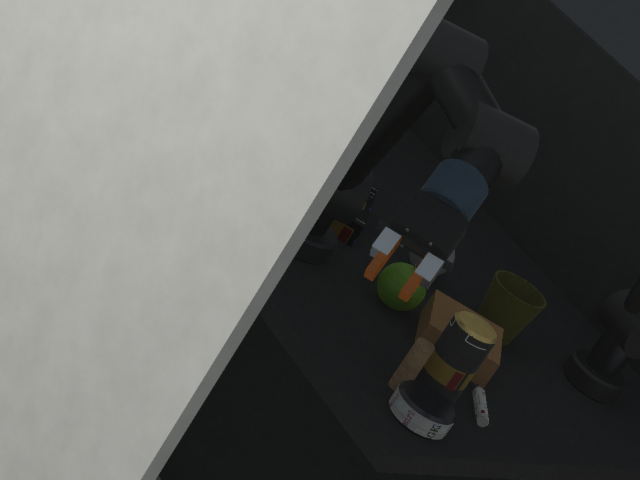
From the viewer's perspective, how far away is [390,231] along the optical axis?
2192 mm

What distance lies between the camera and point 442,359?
231.5cm

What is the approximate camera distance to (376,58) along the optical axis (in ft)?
5.73

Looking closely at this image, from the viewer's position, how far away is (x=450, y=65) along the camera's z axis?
2285 millimetres

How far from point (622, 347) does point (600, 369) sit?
0.06 meters

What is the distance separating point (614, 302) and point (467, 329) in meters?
0.42

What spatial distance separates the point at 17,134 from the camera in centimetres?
218.8

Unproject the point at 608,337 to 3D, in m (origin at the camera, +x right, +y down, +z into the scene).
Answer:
(0.429, 0.145, 2.634)

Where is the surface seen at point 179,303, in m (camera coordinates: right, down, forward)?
(-0.152, 0.069, 1.920)

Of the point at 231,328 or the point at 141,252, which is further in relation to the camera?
the point at 141,252

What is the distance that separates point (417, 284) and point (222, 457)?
145.0 cm

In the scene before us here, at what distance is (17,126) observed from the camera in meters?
2.19

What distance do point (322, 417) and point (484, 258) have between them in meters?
0.59

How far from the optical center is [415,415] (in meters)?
2.23

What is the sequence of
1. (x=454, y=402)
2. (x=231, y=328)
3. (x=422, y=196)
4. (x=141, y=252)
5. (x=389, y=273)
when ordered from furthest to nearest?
(x=389, y=273)
(x=454, y=402)
(x=422, y=196)
(x=141, y=252)
(x=231, y=328)

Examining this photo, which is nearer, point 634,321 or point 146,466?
point 146,466

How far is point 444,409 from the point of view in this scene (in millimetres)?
2269

